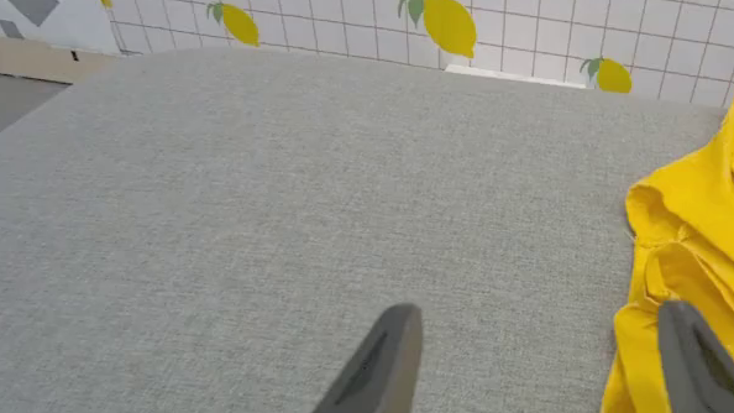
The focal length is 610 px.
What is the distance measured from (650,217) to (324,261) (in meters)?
0.153

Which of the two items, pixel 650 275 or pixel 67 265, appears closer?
pixel 650 275

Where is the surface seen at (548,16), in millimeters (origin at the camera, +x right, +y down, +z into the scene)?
(259, -275, 866)

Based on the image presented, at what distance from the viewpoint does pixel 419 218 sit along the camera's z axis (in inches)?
11.39

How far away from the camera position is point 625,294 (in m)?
0.234

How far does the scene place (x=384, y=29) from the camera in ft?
3.182

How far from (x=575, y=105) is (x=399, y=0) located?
1.956 feet

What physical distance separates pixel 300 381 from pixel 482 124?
0.203 metres

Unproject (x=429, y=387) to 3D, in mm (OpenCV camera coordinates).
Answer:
(22, 65, 213)

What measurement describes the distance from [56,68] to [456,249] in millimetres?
1157

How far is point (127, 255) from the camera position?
293mm

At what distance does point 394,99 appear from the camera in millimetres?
401

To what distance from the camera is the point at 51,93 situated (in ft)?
4.054

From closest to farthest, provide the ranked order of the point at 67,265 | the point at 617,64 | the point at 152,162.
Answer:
the point at 67,265 → the point at 152,162 → the point at 617,64

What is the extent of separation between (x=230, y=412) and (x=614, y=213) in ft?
0.626

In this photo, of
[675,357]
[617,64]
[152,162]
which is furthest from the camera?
[617,64]

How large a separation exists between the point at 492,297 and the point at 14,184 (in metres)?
0.258

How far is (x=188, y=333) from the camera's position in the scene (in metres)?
0.251

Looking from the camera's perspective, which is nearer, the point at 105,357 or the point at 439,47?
the point at 105,357

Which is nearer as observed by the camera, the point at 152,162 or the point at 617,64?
the point at 152,162

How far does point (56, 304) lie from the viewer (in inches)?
10.79

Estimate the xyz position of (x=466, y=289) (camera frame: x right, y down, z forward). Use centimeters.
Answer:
(4.1, 3.4, 24.8)

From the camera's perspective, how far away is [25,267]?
296 millimetres
